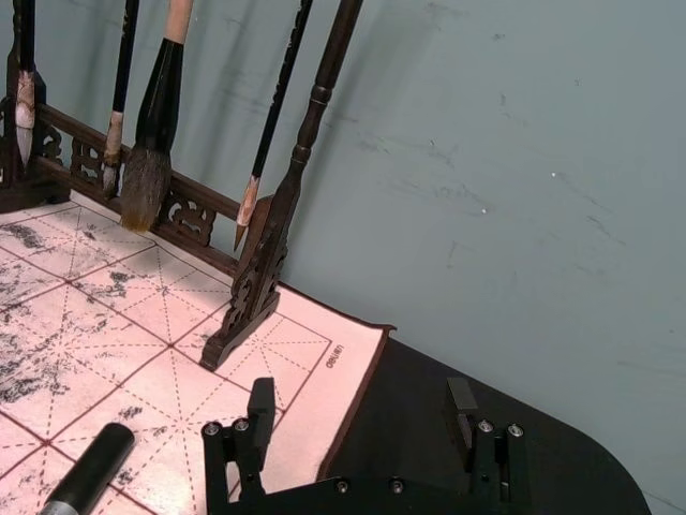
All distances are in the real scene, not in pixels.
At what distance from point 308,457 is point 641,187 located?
0.331 m

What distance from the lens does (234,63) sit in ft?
1.287

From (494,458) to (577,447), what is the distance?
30.3cm

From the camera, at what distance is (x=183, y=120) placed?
426 mm

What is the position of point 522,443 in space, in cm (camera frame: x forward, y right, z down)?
(13.0, 5.6, 5.8)

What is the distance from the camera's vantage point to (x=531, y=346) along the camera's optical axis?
0.409 meters

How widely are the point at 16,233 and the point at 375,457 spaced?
351mm

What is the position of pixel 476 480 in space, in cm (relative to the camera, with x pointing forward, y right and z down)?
(12.1, 3.9, 6.4)

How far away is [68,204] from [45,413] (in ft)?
0.859

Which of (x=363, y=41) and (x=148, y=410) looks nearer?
(x=148, y=410)

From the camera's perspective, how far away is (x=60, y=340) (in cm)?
28.3

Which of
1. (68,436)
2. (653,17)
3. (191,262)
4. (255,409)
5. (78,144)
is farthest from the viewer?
(191,262)

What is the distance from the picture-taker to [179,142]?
435mm

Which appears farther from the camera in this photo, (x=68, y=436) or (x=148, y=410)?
(x=148, y=410)

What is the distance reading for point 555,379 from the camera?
41.4cm

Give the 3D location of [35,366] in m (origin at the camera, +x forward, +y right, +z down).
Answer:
(0.261, -0.190, 0.068)

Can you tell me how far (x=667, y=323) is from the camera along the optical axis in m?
0.370

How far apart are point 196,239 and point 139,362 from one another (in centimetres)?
10.1

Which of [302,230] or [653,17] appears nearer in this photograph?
[653,17]

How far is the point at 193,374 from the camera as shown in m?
0.299

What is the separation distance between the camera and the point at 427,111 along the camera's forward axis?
0.363 m

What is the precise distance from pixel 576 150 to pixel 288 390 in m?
0.299

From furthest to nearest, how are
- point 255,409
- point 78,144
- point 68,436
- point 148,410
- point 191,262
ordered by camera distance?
point 191,262 → point 78,144 → point 148,410 → point 68,436 → point 255,409
